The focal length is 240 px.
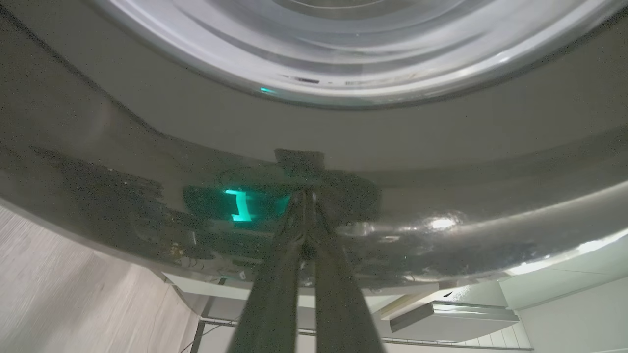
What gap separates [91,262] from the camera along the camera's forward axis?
0.628 meters

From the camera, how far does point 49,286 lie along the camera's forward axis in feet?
1.646

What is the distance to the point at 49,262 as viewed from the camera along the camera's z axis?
49.4 cm
